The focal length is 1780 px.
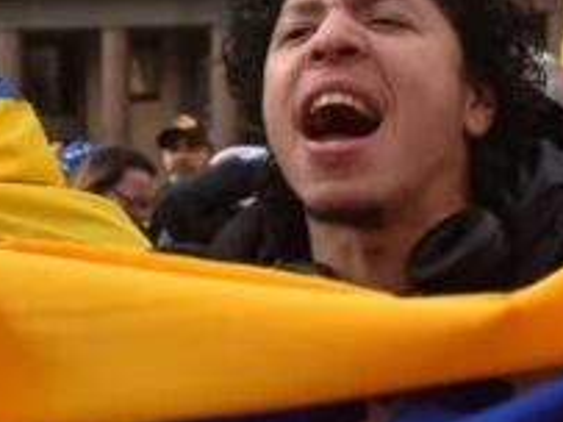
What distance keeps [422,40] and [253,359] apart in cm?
69

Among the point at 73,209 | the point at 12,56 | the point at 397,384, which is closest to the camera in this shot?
the point at 397,384

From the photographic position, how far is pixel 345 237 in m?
2.39

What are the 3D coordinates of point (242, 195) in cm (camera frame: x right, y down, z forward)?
(-6, -2, 278)

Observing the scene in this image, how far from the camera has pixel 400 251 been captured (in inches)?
93.2

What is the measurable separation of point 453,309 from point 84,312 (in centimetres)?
42

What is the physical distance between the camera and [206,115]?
4387 centimetres

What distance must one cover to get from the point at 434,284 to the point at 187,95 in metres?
49.2

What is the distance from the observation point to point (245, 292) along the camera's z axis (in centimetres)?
197

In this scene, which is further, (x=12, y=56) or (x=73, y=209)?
(x=12, y=56)

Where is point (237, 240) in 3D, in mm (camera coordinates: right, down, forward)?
(-63, 41, 2518)

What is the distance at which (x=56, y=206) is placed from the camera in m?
3.09

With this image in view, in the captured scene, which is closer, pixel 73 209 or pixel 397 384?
pixel 397 384

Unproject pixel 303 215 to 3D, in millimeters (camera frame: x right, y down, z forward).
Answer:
(31, 6, 2550)

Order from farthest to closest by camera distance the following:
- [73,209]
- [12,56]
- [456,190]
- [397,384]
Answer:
[12,56] > [73,209] > [456,190] > [397,384]

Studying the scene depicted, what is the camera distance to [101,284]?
2018mm

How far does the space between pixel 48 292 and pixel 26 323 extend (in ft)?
0.14

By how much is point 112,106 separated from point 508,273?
4497cm

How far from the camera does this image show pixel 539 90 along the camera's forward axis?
8.55ft

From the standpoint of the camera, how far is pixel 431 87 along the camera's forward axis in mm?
2400

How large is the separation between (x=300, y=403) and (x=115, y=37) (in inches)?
1843

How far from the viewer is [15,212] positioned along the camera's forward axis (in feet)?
9.84

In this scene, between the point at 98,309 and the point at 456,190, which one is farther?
the point at 456,190
